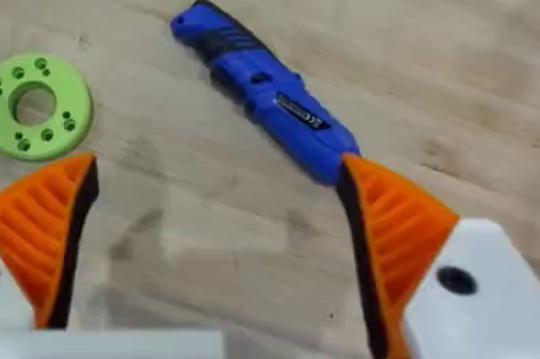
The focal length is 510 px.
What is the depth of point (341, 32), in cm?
47.6
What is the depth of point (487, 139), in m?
0.470
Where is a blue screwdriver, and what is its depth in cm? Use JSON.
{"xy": [265, 93], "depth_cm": 41.1}
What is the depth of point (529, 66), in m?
0.491
